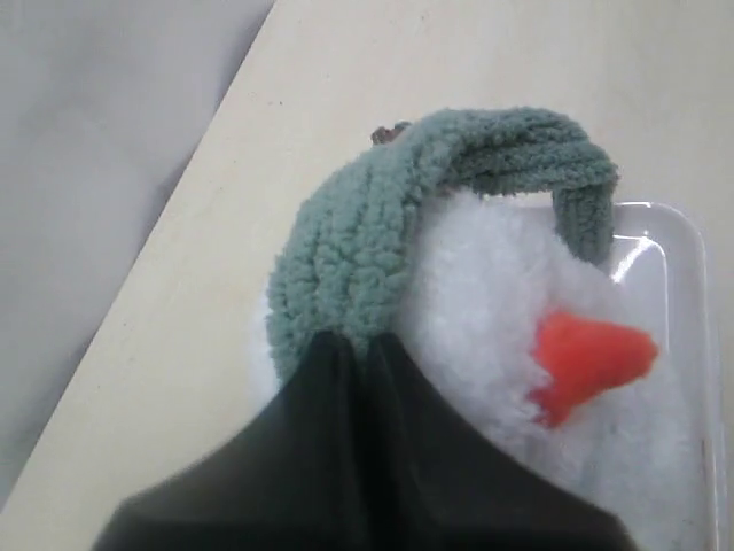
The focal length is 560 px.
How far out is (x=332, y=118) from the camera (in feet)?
1.475

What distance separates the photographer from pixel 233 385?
14.62 inches

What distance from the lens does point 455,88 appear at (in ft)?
1.342

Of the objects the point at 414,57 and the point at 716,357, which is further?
the point at 414,57

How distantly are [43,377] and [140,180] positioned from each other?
16.1 cm

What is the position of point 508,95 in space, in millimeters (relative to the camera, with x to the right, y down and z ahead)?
(98, -105, 388)

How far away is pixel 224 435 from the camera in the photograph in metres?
0.357

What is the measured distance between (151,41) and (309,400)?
41.7cm

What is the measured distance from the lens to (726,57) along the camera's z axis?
0.331 meters

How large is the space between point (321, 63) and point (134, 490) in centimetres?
35.3

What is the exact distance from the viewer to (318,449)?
7.2cm

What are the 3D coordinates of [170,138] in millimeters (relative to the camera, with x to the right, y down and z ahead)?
(-161, -92, 469)

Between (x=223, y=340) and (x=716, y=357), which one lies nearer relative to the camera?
(x=716, y=357)

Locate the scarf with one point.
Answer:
[357, 241]

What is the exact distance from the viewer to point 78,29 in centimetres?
38.0

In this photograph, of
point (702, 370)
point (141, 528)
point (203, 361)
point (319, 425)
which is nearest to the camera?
point (141, 528)

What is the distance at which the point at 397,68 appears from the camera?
1.459 feet

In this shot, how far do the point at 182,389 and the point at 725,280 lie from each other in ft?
1.079
